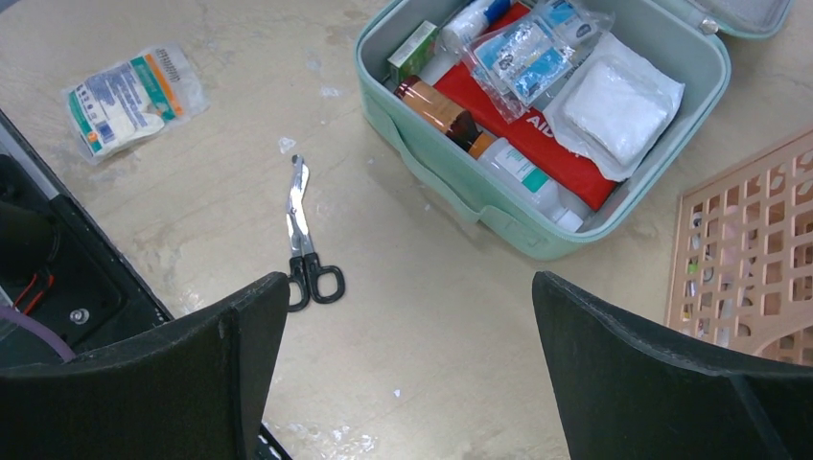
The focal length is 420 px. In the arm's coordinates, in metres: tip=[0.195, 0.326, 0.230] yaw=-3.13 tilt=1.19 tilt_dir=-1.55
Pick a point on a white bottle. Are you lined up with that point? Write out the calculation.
White bottle: at (495, 153)
Spot straight below the gripper: (417, 327)
Gap right in the picture ~ 0.066 m
Gap up in the picture ~ 0.137 m
Picture right, in the arm's axes = (cos(yaw), sin(yaw)) = (cos(-3.13), sin(-3.13)) = (-1.000, -0.012)
Picture up, in the arm's axes = (-sin(yaw), cos(yaw)) = (0.012, -1.000)
Move = gap right * picture right + gap up * picture up = 0.066 * (-1.000, -0.012) + 0.137 * (0.012, -1.000) = (-0.064, -0.138) m
Target = tip + move = (0.195, 0.326) + (-0.064, -0.138) = (0.131, 0.188) m
Length of the move = sqrt((-0.064)**2 + (-0.138)**2) = 0.152 m
Lined up (within 0.02 m)? 0.152 >= 0.02, so no
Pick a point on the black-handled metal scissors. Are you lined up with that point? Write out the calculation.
Black-handled metal scissors: at (306, 268)
Spot straight below the gripper: (417, 327)
Gap right in the picture ~ -0.099 m
Gap up in the picture ~ 0.052 m
Picture right, in the arm's axes = (cos(yaw), sin(yaw)) = (cos(-3.13), sin(-3.13)) = (-1.000, -0.012)
Picture up, in the arm's axes = (-sin(yaw), cos(yaw)) = (0.012, -1.000)
Move = gap right * picture right + gap up * picture up = -0.099 * (-1.000, -0.012) + 0.052 * (0.012, -1.000) = (0.100, -0.051) m
Target = tip + move = (0.195, 0.326) + (0.100, -0.051) = (0.295, 0.275) m
Length of the move = sqrt(0.100**2 + (-0.051)**2) = 0.112 m
Lined up (within 0.02 m)? 0.112 >= 0.02, so no
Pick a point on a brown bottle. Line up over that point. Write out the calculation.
Brown bottle: at (435, 107)
Spot straight below the gripper: (417, 327)
Gap right in the picture ~ 0.017 m
Gap up in the picture ~ 0.180 m
Picture right, in the arm's axes = (cos(yaw), sin(yaw)) = (cos(-3.13), sin(-3.13)) = (-1.000, -0.012)
Picture up, in the arm's axes = (-sin(yaw), cos(yaw)) = (0.012, -1.000)
Move = gap right * picture right + gap up * picture up = 0.017 * (-1.000, -0.012) + 0.180 * (0.012, -1.000) = (-0.015, -0.180) m
Target = tip + move = (0.195, 0.326) + (-0.015, -0.180) = (0.180, 0.146) m
Length of the move = sqrt((-0.015)**2 + (-0.180)**2) = 0.181 m
Lined up to begin with (within 0.02 m)? 0.181 >= 0.02, so no
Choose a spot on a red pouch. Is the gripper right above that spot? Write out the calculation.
Red pouch: at (571, 170)
Spot straight below the gripper: (417, 327)
Gap right in the picture ~ 0.139 m
Gap up in the picture ~ 0.135 m
Picture right, in the arm's axes = (cos(yaw), sin(yaw)) = (cos(-3.13), sin(-3.13)) = (-1.000, -0.012)
Picture up, in the arm's axes = (-sin(yaw), cos(yaw)) = (0.012, -1.000)
Move = gap right * picture right + gap up * picture up = 0.139 * (-1.000, -0.012) + 0.135 * (0.012, -1.000) = (-0.137, -0.137) m
Target = tip + move = (0.195, 0.326) + (-0.137, -0.137) = (0.058, 0.189) m
Length of the move = sqrt((-0.137)**2 + (-0.137)**2) = 0.194 m
Lined up (within 0.02 m)? 0.194 >= 0.02, so no
